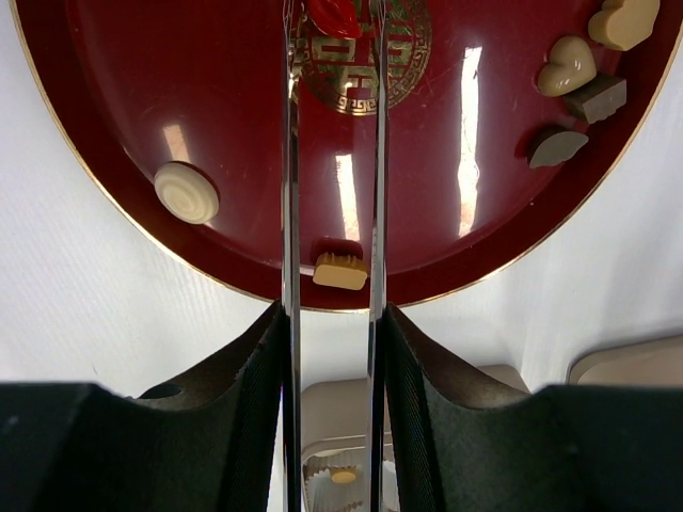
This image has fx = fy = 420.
1. Check whether the camera can see a red chocolate. Reply YES or NO.
YES
2. What's the z-distance of the spot at pixel (634, 355) from the camera? Give it in millimeters. Digits only.
333
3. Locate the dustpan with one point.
no dustpan in view
